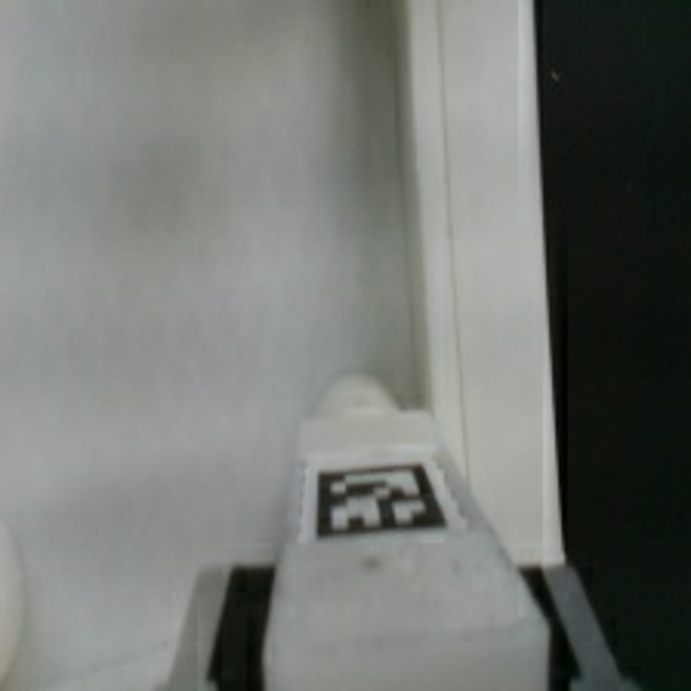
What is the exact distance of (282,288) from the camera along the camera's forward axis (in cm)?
14.0

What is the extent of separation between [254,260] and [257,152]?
0.017m

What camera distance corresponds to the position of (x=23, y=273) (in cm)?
14.1

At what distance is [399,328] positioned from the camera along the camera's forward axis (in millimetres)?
139

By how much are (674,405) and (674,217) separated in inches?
1.21

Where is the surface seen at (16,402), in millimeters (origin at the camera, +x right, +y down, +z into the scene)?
(-99, 10, 144)

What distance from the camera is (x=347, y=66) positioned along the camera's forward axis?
13.4 cm

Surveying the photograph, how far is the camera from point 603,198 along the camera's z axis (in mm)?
137

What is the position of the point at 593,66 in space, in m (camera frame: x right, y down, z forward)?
(0.067, -0.042, 0.135)

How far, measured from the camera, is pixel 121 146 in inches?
5.42

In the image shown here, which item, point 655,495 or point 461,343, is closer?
point 461,343

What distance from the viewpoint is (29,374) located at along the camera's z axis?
144 mm

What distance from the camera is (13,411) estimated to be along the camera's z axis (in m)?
0.145

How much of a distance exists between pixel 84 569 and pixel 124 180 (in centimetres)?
6.7

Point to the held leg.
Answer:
(377, 510)

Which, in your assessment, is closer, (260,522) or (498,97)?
(498,97)

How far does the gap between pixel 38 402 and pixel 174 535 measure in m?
0.045
